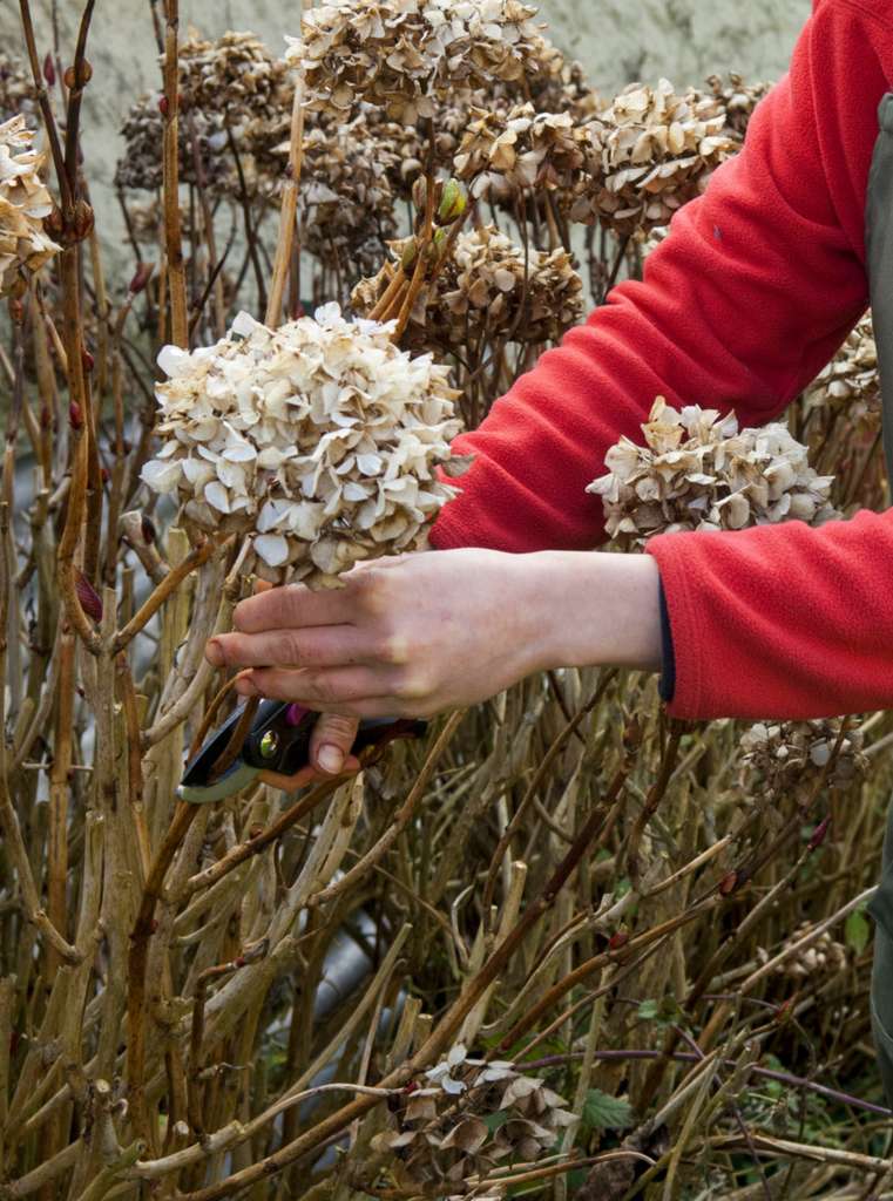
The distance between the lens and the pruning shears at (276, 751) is 1225 mm.
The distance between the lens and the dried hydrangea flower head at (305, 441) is 1058 mm.
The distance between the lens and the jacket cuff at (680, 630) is 1144 mm.
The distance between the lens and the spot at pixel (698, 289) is 1464 mm.
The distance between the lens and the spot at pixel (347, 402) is 1051 mm.
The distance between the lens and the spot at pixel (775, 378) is 1495 mm.
